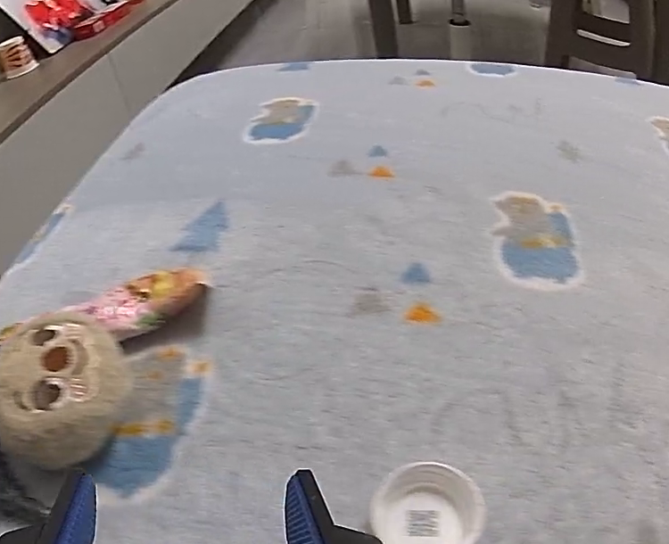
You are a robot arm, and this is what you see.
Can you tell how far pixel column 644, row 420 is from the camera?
21.4 centimetres
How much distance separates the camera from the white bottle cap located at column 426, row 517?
18.9 centimetres
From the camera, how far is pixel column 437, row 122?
42.6 centimetres
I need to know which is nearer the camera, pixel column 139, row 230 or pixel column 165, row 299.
pixel column 165, row 299
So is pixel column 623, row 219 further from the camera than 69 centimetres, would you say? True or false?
false
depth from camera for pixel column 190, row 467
21.1 centimetres
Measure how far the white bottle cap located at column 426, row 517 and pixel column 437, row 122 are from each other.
31.9 centimetres
